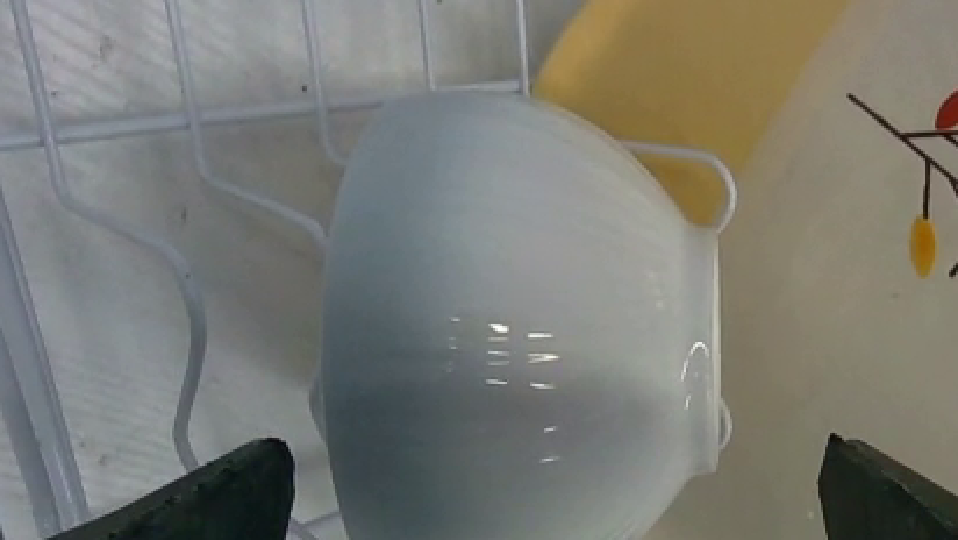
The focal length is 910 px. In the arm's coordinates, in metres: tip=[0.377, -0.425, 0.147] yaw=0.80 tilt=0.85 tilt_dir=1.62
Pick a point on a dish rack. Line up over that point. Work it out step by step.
Dish rack: pixel (112, 68)
Where the gripper would land: (492, 481)
Error right in the picture ≈ -0.031 m
Error up in the picture ≈ 0.073 m
Picture right, in the arm's axes = (cos(yaw), sin(yaw)) = (cos(0.80), sin(0.80)) = (0.697, 0.717)
Picture up, in the arm's axes = (-sin(yaw), cos(yaw)) = (-0.717, 0.697)
Move = error right × picture right + error up × picture up = -0.031 × (0.697, 0.717) + 0.073 × (-0.717, 0.697) = (-0.074, 0.029) m
Goal = tip + move = (0.377, -0.425) + (-0.074, 0.029) = (0.303, -0.396) m
Length of the move = √((-0.074)² + 0.029²) = 0.079 m
Lined up before the move (within 0.02 m)? 0.079 ≥ 0.02, so no
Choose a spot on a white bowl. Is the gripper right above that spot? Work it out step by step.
White bowl: pixel (522, 331)
Where the gripper would land: (492, 481)
Error right in the picture ≈ 0.005 m
Error up in the picture ≈ 0.026 m
Picture right, in the arm's axes = (cos(yaw), sin(yaw)) = (cos(0.80), sin(0.80)) = (0.697, 0.717)
Picture up, in the arm's axes = (-sin(yaw), cos(yaw)) = (-0.717, 0.697)
Move = error right × picture right + error up × picture up = 0.005 × (0.697, 0.717) + 0.026 × (-0.717, 0.697) = (-0.015, 0.022) m
Goal = tip + move = (0.377, -0.425) + (-0.015, 0.022) = (0.362, -0.403) m
Length of the move = √((-0.015)² + 0.022²) = 0.027 m
Lined up (within 0.02 m)? 0.027 ≥ 0.02, so no
